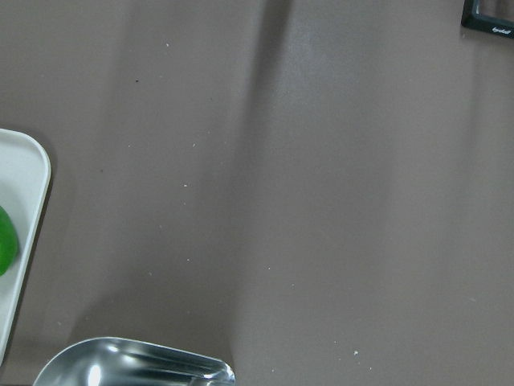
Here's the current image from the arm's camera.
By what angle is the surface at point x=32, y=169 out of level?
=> 2°.
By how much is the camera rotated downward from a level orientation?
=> 84°.
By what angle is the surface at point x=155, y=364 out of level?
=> 13°.
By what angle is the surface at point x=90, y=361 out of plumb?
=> 58°.
